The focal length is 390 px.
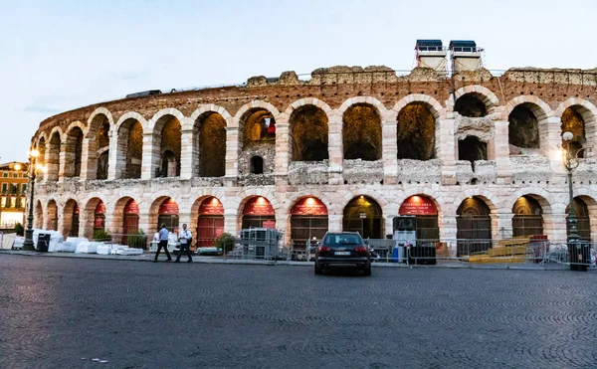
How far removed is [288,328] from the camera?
5.55m

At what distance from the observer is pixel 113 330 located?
530 cm

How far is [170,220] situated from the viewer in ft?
82.4

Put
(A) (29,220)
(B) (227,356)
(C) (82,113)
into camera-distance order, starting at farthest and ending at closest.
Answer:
(C) (82,113) → (A) (29,220) → (B) (227,356)

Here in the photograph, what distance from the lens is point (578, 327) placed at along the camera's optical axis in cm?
579

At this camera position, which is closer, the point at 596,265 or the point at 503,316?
the point at 503,316

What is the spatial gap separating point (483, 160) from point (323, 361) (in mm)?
20959

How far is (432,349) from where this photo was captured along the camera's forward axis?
4668 mm

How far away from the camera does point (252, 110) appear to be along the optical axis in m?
24.8

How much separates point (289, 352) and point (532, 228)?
2254 centimetres

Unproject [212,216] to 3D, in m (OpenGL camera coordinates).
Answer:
(-5.45, -2.02, -24.55)

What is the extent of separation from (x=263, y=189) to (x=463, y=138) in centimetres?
1220

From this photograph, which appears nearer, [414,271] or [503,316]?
[503,316]

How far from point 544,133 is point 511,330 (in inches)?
828

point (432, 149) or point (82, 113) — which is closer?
point (432, 149)

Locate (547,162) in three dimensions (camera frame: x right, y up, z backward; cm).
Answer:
(1407, 124, -2188)

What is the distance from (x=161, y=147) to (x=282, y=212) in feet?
35.8

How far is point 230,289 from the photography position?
909 cm

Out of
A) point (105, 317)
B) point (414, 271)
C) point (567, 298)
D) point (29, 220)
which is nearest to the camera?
point (105, 317)

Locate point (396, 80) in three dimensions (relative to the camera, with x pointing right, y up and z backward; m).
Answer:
(5.83, 6.22, -23.06)

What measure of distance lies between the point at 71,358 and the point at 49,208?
102 ft

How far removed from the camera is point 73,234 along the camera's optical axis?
29156 mm

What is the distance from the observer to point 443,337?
17.0ft
